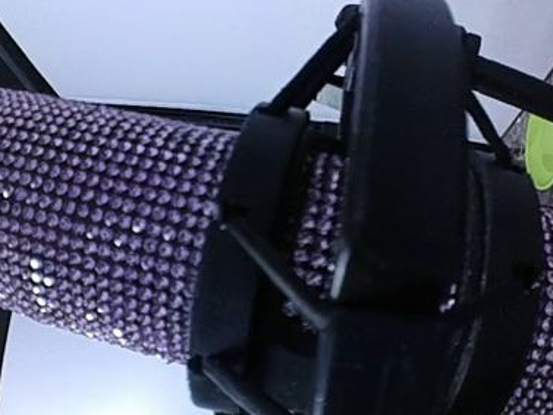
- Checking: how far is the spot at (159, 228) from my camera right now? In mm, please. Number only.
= 90
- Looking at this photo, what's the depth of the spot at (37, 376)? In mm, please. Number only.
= 882
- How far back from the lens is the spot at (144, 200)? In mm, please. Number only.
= 91
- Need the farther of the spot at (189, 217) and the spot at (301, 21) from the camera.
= spot at (301, 21)
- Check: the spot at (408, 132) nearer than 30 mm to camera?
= no
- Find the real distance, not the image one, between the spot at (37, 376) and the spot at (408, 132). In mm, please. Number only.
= 1012
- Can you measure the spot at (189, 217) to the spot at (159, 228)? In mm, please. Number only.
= 6
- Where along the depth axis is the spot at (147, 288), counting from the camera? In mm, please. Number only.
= 90
